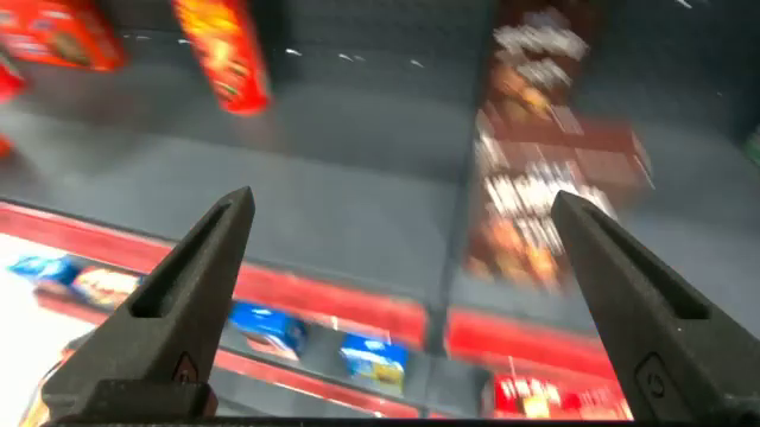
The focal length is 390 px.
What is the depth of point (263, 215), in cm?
41.7
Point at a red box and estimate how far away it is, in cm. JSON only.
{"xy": [215, 19], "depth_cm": 41.8}
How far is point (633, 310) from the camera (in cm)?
8.6
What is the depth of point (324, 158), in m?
0.465
